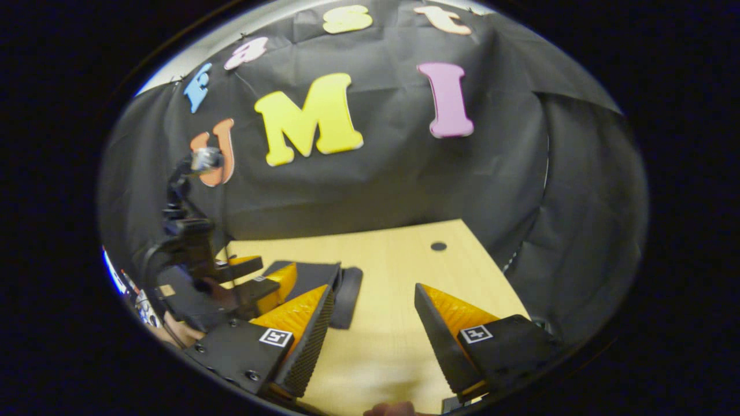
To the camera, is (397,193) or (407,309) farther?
(397,193)

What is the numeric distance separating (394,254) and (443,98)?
60.2cm

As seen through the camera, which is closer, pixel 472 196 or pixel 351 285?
pixel 351 285

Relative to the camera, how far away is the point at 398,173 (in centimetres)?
59.6

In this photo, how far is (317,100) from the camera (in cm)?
50.1

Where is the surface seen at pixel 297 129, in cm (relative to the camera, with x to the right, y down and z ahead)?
(-25.3, -32.3, 54.4)

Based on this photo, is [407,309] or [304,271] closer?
[407,309]

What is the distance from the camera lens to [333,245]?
2.095 feet

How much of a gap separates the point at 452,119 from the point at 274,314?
68.5 cm

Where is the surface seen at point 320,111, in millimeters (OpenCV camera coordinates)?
(-168, -382, 518)

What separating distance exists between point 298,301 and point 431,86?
702 millimetres

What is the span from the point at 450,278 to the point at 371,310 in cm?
20.8

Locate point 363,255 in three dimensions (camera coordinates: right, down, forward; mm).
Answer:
(-24, 150, 563)

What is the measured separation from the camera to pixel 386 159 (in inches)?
22.64

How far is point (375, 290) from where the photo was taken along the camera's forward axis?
0.421 meters

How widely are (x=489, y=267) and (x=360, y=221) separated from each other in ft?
1.560

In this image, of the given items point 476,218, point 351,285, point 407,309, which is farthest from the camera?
point 476,218

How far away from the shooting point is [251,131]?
0.544m

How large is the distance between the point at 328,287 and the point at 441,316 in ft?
0.328

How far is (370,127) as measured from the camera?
0.539 meters

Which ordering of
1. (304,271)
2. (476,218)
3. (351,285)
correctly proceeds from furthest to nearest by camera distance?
(476,218) → (304,271) → (351,285)

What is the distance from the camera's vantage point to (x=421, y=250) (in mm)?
532

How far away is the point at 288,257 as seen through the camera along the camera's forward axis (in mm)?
612
